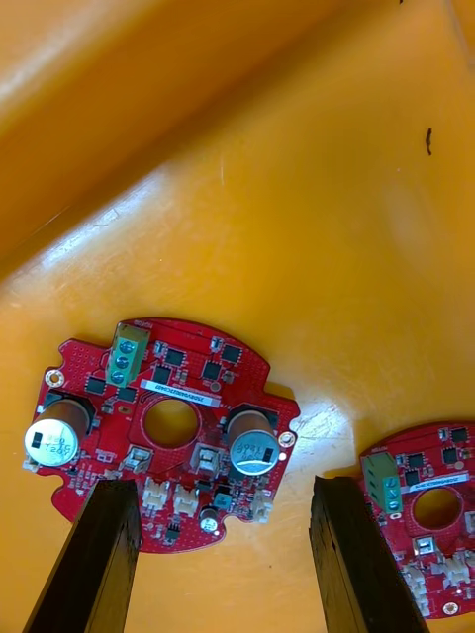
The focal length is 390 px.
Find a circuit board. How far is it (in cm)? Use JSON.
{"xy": [109, 397], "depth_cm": 13.3}
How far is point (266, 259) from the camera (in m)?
0.125
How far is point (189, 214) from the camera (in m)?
0.120
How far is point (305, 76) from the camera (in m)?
0.108
